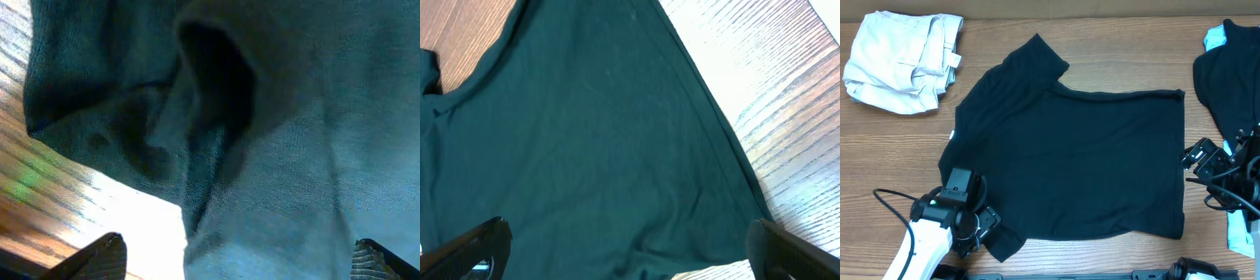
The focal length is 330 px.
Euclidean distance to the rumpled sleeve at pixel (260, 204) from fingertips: 1.4 inches.
